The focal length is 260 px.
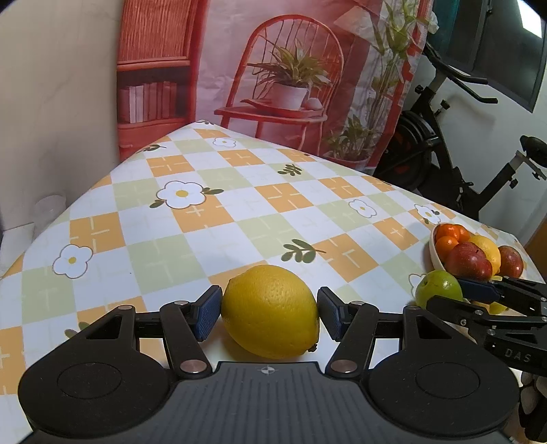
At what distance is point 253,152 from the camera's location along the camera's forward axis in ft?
1.33

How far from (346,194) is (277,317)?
0.28 meters

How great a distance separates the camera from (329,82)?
79.3 centimetres

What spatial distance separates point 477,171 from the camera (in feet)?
3.50

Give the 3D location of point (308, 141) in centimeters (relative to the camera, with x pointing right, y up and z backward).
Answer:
(15.3, 34.3, -94.2)

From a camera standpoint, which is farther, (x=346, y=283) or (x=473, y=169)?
(x=473, y=169)

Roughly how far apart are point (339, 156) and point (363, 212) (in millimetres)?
844

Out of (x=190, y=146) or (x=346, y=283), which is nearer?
(x=346, y=283)

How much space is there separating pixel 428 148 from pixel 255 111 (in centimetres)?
92.5

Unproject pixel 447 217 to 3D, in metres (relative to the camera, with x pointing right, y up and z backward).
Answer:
(0.340, 0.025, -0.402)

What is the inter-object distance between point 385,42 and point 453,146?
0.80 meters

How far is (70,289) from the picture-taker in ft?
0.50

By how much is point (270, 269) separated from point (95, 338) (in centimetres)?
9.9

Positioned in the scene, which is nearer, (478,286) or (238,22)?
(478,286)

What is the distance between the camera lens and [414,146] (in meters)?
1.14

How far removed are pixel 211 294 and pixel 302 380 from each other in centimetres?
8.3

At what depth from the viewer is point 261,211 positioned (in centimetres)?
28.2

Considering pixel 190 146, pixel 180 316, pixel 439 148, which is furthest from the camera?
pixel 439 148

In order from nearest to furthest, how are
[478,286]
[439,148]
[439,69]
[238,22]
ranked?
[478,286] < [238,22] < [439,69] < [439,148]

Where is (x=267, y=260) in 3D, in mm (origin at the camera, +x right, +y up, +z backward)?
(-1, -26, -229)

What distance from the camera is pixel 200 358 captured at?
63 mm

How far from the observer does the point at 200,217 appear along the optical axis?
25.3 centimetres

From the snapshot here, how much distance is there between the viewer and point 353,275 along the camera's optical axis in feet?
0.78
